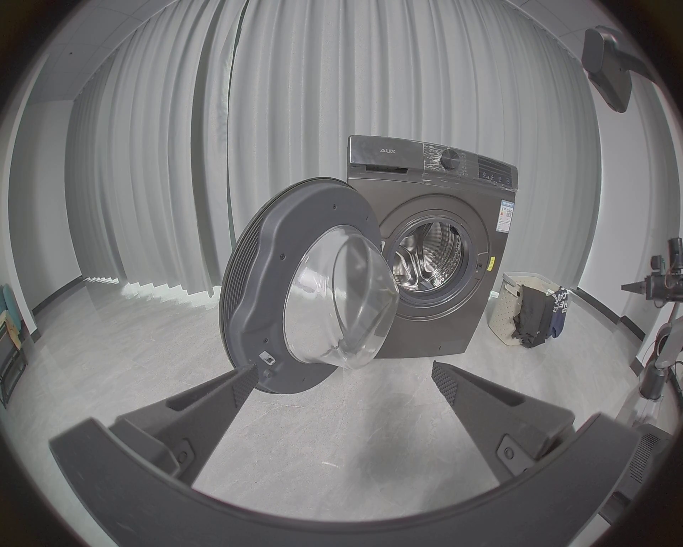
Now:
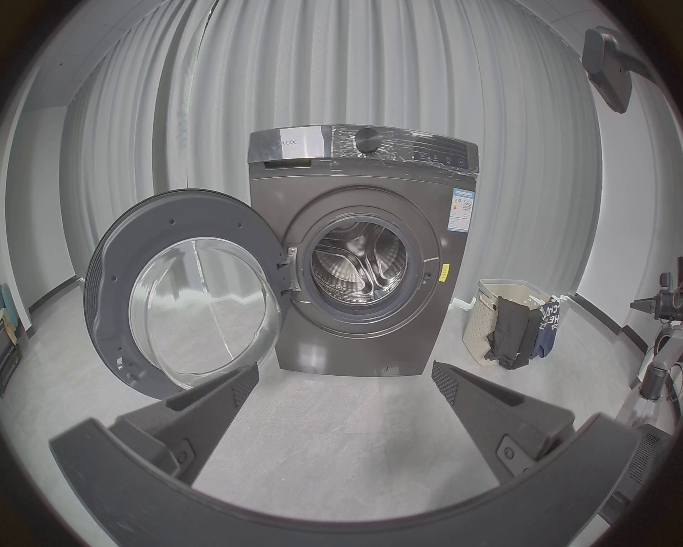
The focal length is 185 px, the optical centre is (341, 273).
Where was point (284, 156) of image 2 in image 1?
[384, 162]
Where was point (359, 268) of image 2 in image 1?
[408, 262]
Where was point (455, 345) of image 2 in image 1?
[484, 329]
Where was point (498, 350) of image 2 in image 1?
[523, 329]
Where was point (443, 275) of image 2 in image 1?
[490, 265]
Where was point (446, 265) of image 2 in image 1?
[493, 258]
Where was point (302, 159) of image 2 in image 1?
[399, 167]
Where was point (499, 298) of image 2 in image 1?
[522, 286]
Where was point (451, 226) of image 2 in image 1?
[498, 228]
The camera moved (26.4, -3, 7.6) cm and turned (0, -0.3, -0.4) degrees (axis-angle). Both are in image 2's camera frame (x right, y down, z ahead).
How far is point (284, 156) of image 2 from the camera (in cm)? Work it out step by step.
Match in image 1: (384, 162)
Lens distortion: too large to triangulate
Depth by eye ≈ 38.1 cm
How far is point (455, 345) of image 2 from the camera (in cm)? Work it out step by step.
Match in image 1: (484, 329)
Lens distortion: too large to triangulate
Depth by eye ≈ 84.4 cm
